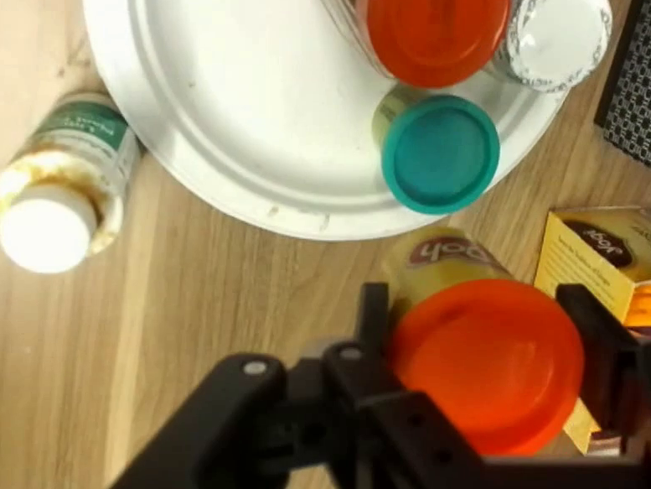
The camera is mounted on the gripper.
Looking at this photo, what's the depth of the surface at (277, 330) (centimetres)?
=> 35.2 centimetres.
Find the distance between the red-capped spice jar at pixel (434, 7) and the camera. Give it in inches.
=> 6.8 inches from the camera.
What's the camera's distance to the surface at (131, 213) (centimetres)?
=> I'd say 30.4 centimetres.
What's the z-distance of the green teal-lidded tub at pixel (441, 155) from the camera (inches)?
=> Roughly 10.1 inches from the viewpoint.
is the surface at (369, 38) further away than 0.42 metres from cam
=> no
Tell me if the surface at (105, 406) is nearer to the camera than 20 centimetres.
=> no
